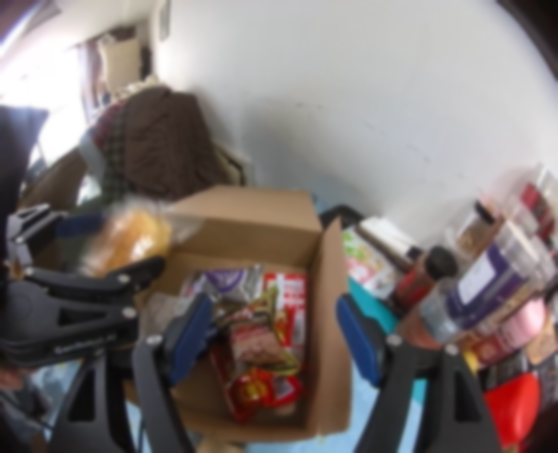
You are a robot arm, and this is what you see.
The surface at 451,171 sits 10.5 in from the camera.
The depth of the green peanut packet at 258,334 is 7.3 in.
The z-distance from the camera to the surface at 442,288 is 7.8 in.
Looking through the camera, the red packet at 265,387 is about 7.7 in away.
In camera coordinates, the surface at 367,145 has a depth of 15.4 in.
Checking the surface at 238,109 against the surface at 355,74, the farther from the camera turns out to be the surface at 238,109.
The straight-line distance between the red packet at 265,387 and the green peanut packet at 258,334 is 2.9 in.
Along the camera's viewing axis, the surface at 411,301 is 11.0 in out.
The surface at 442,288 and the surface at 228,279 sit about 10.6 in from each other.
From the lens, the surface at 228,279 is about 10.2 in away.
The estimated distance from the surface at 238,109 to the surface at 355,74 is 19.9 in.
